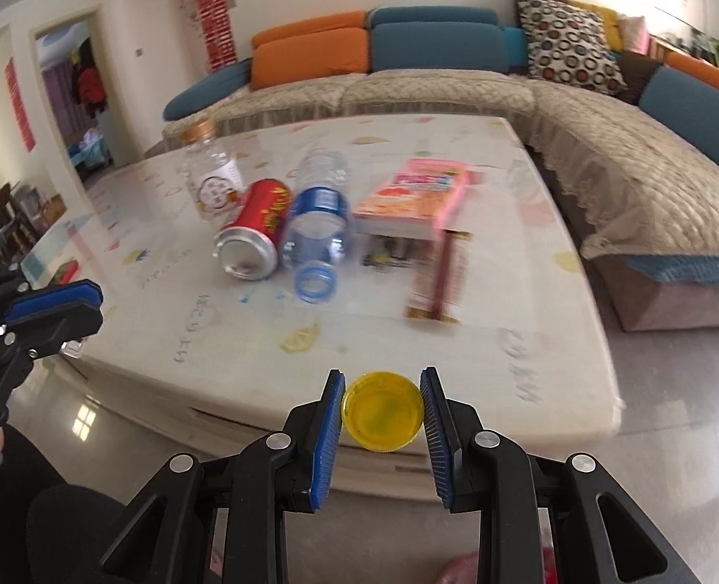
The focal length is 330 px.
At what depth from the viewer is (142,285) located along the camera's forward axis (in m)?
0.349

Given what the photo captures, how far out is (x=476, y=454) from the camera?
0.071 metres

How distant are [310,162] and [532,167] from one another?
1.068 ft

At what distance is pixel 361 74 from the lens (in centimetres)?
148.1

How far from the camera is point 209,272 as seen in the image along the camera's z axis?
34.0 cm

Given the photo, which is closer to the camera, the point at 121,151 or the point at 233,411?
the point at 233,411

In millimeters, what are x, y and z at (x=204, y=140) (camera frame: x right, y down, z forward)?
(-170, -164, 296)

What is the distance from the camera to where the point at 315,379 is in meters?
0.230

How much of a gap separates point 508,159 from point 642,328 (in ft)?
1.960

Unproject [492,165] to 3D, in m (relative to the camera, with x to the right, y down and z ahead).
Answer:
(0.195, -0.190, 0.428)

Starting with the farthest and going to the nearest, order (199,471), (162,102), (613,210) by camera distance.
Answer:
(162,102) > (613,210) > (199,471)

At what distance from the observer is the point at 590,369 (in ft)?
0.637

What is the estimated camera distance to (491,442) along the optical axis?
0.236ft

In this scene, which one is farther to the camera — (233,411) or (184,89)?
(184,89)

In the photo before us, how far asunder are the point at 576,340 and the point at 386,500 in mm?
485

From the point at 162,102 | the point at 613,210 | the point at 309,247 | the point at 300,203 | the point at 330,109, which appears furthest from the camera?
the point at 162,102

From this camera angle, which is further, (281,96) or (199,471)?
(281,96)

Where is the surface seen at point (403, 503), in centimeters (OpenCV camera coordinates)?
(7.6, 39.4, 51.2)

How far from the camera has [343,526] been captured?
49.4 cm

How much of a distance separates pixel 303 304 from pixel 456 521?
1.640 ft

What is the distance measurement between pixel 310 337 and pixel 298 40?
198.5 centimetres

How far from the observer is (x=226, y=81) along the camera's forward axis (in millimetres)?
1510

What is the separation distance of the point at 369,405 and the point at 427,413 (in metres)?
0.021
